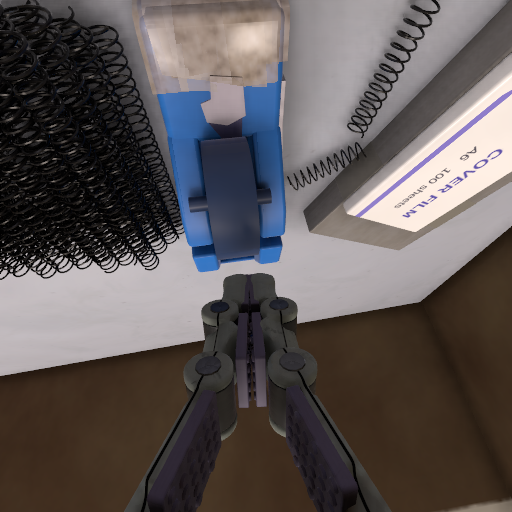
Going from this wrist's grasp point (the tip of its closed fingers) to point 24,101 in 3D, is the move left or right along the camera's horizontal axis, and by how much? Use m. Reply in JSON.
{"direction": "left", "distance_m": 0.101}

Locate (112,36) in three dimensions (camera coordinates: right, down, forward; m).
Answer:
(-0.078, -0.119, 0.161)

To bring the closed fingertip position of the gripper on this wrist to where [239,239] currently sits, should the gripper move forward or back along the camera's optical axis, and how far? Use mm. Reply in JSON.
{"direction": "forward", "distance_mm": 29}

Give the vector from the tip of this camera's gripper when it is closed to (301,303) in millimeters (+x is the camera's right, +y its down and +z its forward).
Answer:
(94, 70, 460)

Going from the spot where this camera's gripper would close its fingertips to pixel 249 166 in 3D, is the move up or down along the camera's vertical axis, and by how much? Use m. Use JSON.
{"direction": "up", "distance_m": 0.072}

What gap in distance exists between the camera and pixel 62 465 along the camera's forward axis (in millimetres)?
633

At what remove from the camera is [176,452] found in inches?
2.62

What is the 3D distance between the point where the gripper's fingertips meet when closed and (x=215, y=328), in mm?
27

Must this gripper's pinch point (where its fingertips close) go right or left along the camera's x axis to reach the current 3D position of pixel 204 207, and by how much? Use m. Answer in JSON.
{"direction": "left", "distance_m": 0.029}

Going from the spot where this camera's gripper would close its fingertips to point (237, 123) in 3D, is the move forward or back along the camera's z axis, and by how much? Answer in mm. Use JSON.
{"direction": "forward", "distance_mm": 41}

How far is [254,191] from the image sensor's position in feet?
0.512

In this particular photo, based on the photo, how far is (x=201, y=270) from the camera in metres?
0.249

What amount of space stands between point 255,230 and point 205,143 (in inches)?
2.23

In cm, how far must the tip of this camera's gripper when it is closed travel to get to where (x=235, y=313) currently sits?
2.3

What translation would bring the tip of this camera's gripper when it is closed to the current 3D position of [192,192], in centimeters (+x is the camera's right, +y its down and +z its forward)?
(-3.8, -6.6, 5.4)

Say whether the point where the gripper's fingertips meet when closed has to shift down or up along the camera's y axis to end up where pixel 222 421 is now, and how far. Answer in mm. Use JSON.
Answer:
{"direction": "down", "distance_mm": 24}

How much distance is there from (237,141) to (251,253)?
65mm

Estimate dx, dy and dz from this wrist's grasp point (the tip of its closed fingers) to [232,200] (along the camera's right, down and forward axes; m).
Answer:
(-0.010, -0.054, 0.018)

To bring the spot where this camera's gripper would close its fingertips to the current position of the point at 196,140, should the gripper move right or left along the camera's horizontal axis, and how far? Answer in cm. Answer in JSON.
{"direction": "left", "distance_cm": 3.4}

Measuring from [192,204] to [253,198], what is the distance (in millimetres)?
47
